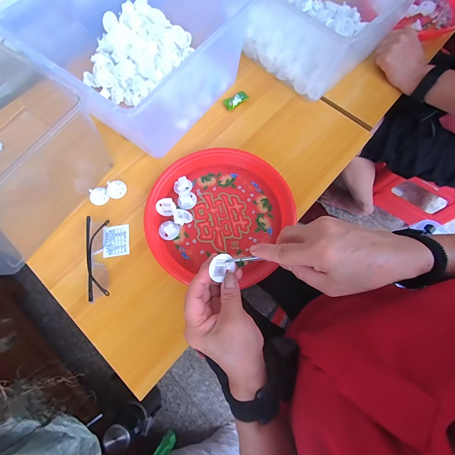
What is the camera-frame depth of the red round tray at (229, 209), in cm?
39.0
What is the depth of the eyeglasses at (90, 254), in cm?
37.5
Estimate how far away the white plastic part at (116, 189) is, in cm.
42.0
